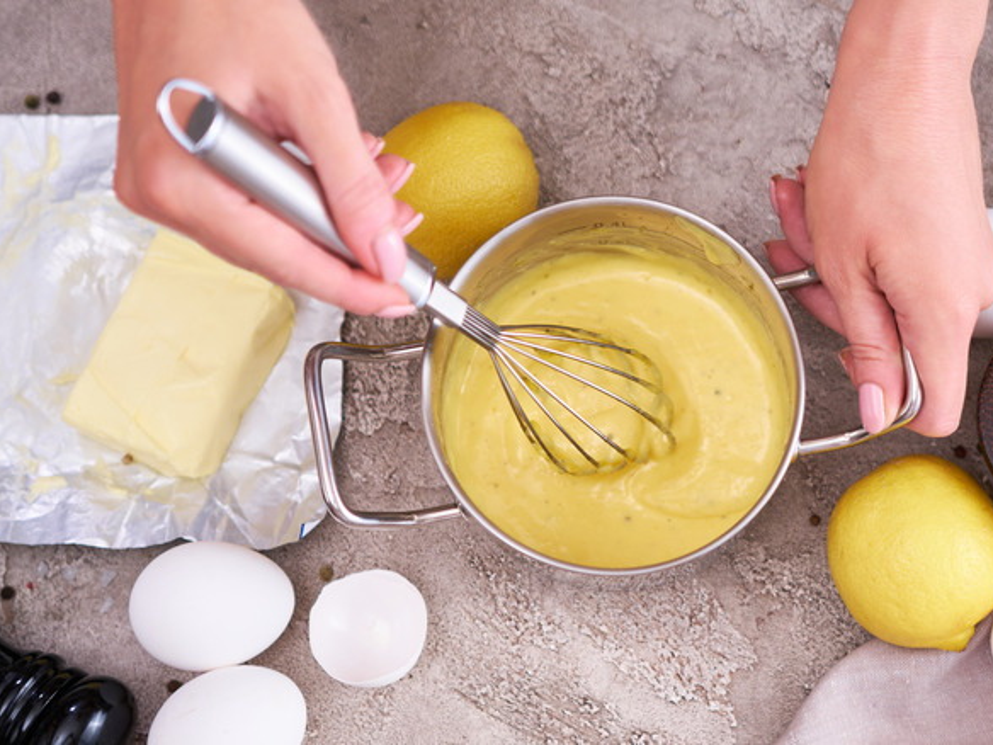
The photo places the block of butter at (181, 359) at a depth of 418mm.
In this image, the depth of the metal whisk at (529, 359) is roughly 376mm.
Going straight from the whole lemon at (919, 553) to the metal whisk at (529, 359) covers 139mm.
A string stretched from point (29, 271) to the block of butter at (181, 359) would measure 75mm.
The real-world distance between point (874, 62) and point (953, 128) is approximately 30mm.
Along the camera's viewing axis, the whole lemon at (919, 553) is 375mm out.
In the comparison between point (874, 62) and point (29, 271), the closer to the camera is point (874, 62).
